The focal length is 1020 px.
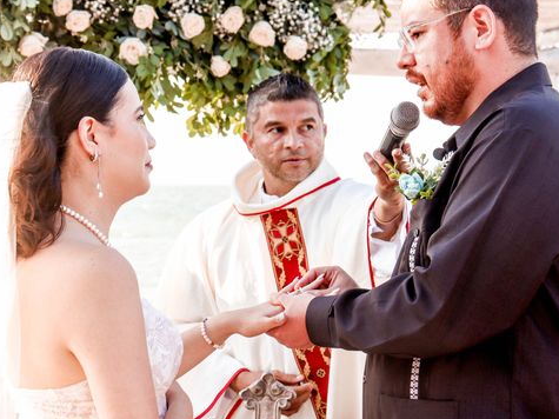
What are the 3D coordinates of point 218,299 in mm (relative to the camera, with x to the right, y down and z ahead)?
(-264, 388, 4395)

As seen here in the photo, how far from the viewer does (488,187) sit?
7.84ft

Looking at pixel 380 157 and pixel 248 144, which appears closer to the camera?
pixel 380 157

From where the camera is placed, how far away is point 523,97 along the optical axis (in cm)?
250

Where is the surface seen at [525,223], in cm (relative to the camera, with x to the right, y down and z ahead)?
(57, 3, 235)

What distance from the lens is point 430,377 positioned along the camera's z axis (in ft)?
8.37

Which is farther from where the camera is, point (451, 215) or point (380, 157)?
point (380, 157)

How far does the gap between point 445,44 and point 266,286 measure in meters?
1.92

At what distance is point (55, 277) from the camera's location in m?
2.43

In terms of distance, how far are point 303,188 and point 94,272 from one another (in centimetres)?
211

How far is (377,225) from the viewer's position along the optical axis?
4.07m

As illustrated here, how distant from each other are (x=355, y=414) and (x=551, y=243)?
1860 millimetres

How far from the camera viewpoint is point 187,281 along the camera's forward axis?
443cm

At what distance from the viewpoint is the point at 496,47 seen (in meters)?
2.62

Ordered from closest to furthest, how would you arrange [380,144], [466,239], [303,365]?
1. [466,239]
2. [380,144]
3. [303,365]

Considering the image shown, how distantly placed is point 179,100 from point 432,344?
9.34 feet

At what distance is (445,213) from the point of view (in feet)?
8.31

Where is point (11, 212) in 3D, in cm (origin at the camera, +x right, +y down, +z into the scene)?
(-68, 1, 260)

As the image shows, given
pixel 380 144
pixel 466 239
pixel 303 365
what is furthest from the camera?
pixel 303 365

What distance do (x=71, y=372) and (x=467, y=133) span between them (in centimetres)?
115

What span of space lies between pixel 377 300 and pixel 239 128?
2818mm

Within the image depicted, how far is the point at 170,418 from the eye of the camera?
2636 millimetres

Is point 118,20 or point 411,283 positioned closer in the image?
point 411,283
